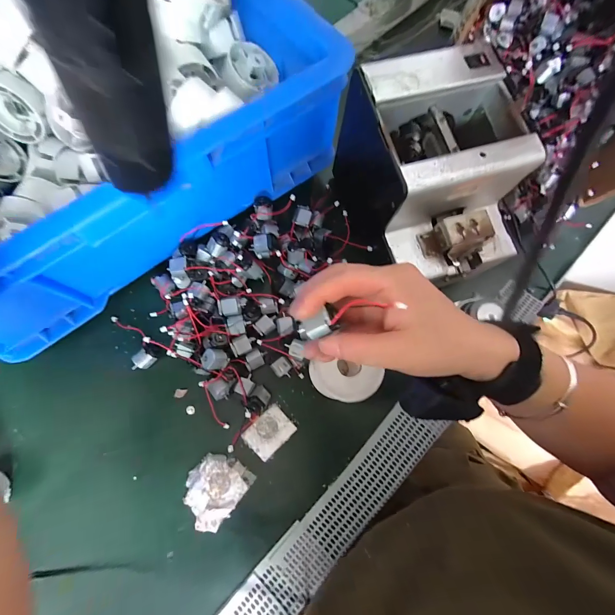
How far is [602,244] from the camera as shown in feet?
2.70

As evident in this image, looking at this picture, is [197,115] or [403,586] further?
[197,115]

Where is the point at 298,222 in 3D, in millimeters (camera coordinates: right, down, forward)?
(-10, -96, 345)

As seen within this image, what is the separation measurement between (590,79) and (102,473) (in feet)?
2.33

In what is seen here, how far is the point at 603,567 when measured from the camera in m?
0.15

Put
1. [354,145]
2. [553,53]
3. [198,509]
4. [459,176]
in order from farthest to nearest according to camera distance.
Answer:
[553,53] > [354,145] > [198,509] > [459,176]

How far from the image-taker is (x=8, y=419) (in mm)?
302

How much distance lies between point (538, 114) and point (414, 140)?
24.7 cm

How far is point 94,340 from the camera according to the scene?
34.5 centimetres

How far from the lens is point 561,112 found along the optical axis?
39.5cm

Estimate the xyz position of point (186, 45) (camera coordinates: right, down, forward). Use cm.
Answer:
(-11.1, -23.9, 27.8)

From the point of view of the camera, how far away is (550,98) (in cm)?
40.0

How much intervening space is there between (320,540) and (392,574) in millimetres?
123

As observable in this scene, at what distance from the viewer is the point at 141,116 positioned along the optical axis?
105 millimetres

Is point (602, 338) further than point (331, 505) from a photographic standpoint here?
Yes

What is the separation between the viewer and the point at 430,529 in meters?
0.21

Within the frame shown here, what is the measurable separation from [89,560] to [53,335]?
0.22 meters

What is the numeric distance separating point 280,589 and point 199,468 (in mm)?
133

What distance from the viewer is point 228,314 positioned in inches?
12.32

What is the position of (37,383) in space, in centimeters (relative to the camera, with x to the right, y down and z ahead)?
(-27.9, 7.9, 31.6)

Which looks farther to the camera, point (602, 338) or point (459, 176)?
point (602, 338)

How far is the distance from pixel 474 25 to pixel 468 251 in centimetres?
34.5

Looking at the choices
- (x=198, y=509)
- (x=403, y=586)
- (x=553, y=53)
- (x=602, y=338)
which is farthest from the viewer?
(x=602, y=338)
